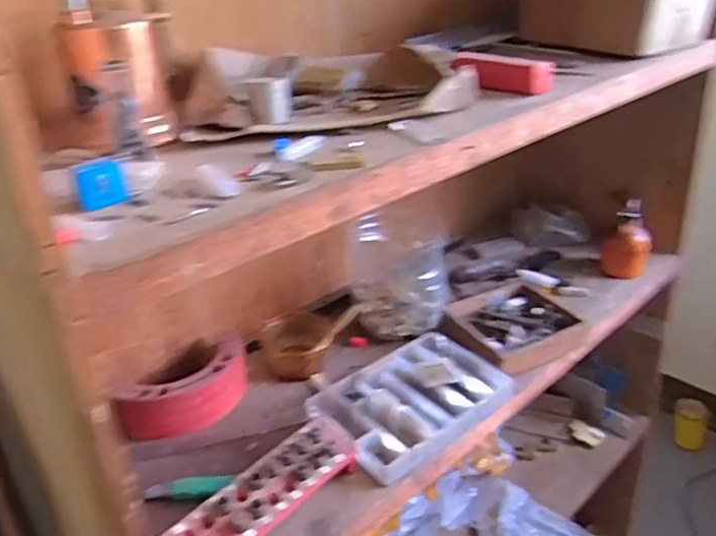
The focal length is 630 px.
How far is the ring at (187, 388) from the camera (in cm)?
96.7
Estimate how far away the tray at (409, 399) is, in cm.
95.3
